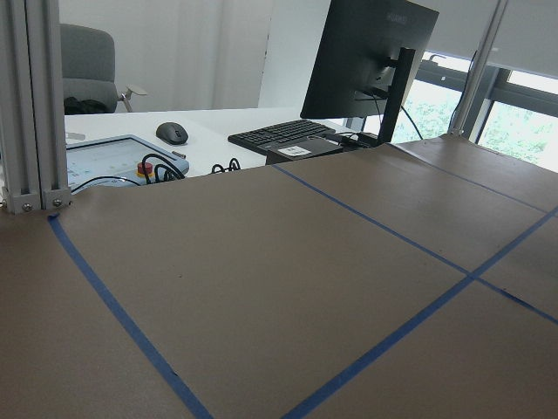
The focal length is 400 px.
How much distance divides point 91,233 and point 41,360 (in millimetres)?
185

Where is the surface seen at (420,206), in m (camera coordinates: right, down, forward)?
(0.250, -0.008, 0.715)

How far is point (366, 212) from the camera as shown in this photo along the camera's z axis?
652 millimetres

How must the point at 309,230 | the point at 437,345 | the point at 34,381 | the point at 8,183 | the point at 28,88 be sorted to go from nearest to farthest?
the point at 34,381
the point at 437,345
the point at 28,88
the point at 8,183
the point at 309,230

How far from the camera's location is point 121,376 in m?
0.31

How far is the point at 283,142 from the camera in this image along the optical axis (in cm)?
115.5

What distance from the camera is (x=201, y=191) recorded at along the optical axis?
2.015 ft

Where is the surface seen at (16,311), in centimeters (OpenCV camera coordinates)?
(-22.6, 8.6, 34.6)

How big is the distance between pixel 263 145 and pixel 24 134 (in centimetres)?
69.6

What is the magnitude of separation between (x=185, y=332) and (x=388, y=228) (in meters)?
0.37

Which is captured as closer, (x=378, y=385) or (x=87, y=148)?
(x=378, y=385)

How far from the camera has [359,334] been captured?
15.60 inches

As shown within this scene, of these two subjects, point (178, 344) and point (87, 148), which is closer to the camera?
point (178, 344)

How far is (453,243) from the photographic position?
610mm

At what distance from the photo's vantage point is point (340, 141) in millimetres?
1183

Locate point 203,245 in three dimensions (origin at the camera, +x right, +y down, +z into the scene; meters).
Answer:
(-0.091, 0.041, 0.486)

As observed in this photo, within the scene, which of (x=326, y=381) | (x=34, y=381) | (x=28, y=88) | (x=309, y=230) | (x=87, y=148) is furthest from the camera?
(x=87, y=148)

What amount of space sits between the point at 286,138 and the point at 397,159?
0.37 meters

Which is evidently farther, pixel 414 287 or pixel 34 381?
pixel 414 287

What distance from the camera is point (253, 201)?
61.8 cm

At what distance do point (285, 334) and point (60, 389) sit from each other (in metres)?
0.19

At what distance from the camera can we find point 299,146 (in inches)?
39.90

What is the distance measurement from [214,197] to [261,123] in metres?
0.78
